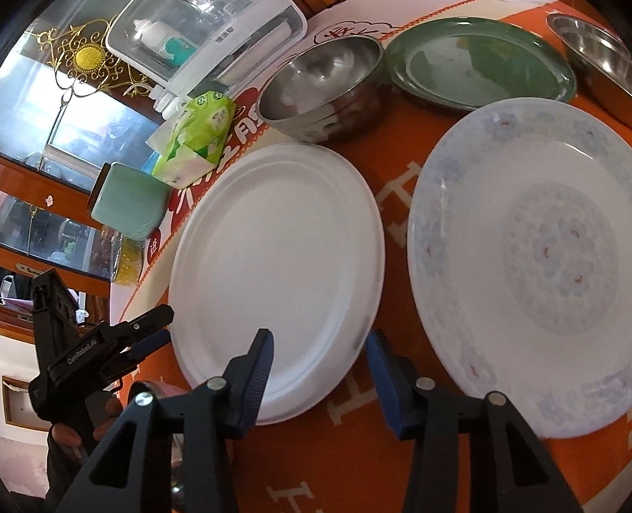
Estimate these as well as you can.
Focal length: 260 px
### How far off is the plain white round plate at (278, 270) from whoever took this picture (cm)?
about 18.3 centimeters

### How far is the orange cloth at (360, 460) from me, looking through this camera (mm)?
about 115 millimeters

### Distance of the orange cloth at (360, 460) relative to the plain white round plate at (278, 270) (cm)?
about 14.3 centimeters

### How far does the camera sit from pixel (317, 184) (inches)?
about 7.1 inches

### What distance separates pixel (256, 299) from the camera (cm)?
about 18.6 centimeters

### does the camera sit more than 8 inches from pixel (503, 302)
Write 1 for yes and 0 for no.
0

